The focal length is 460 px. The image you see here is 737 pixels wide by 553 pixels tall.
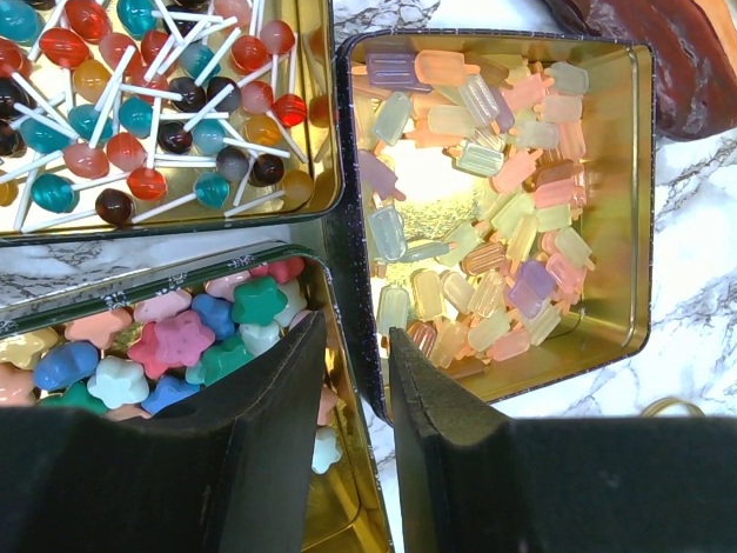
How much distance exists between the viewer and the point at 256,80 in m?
0.202

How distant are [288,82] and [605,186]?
19.2 centimetres

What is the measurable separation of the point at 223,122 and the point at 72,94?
5.7 centimetres

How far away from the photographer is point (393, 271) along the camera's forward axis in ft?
0.806

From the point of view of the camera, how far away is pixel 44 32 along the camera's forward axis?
171mm

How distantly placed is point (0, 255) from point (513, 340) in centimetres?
25.8

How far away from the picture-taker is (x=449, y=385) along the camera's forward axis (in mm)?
94

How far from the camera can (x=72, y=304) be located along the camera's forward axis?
15.8 cm

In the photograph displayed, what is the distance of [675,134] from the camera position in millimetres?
296

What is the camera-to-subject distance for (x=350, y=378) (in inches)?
8.02

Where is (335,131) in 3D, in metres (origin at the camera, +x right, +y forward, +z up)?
(-0.013, 0.178, 0.056)

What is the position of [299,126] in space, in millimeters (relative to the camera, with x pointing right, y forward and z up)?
(-32, 211, 68)

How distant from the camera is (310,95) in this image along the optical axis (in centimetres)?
20.8

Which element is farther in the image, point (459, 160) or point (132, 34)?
point (459, 160)

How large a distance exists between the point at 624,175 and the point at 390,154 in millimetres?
136

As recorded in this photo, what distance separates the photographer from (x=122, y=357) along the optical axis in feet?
0.643

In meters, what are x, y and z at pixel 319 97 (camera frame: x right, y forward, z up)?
(-0.021, 0.195, 0.076)

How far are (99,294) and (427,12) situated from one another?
207 mm

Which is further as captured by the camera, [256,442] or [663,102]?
[663,102]

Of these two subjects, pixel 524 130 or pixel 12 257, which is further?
pixel 524 130

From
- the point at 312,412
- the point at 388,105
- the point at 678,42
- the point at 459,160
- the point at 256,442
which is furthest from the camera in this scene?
the point at 678,42

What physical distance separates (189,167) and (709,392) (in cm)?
43.9

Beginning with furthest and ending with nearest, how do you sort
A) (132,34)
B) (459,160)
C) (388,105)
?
(459,160) → (388,105) → (132,34)
